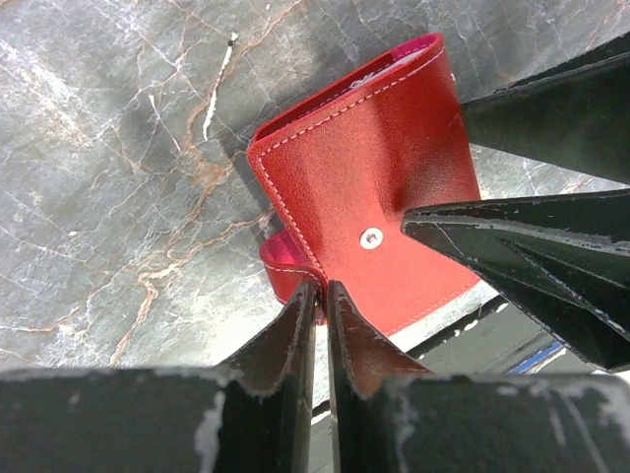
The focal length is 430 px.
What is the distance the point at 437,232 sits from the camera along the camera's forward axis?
139 mm

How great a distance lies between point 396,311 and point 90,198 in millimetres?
123

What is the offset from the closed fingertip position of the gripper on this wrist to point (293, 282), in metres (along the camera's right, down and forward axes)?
(-0.010, -0.002, 0.009)

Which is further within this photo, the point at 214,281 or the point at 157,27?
the point at 214,281

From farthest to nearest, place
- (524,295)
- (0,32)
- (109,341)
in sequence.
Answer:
(109,341) → (524,295) → (0,32)

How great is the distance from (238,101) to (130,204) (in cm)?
5.0

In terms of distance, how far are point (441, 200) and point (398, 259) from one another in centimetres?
2.8

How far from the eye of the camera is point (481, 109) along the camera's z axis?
15.4 cm

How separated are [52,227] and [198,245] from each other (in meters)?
0.047

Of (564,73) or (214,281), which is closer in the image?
(564,73)

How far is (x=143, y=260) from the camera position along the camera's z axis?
155mm

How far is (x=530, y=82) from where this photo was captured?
139mm

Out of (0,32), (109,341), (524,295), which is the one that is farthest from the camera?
(109,341)

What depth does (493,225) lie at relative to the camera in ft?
0.390

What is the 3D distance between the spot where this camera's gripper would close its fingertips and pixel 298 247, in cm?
1.7

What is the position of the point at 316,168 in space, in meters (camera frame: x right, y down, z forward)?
(0.001, -0.022, 0.140)

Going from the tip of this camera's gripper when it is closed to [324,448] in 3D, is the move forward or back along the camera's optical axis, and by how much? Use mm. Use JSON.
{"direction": "forward", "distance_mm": 87}

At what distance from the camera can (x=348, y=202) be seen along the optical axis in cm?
14.8

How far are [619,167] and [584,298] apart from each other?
0.205 feet

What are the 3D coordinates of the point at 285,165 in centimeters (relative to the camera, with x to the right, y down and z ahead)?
(-0.9, -2.3, 13.7)

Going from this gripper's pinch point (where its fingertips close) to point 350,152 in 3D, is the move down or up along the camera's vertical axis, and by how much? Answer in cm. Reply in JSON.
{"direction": "up", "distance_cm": 4.7}

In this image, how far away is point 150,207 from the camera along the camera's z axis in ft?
0.484

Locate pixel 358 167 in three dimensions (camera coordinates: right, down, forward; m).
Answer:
(0.015, -0.023, 0.143)

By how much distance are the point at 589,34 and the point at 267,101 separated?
14.3 cm

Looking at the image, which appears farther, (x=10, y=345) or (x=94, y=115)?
(x=10, y=345)

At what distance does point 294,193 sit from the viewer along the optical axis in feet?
0.464

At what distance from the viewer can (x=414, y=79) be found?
0.137 metres
